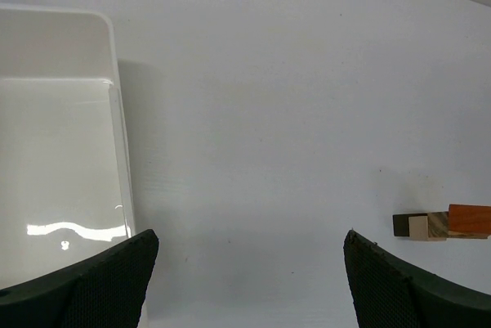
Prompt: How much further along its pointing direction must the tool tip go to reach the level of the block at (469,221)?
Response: 4.9 inches from the fingertips.

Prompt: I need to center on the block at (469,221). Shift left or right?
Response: Right, as far as I can tell.

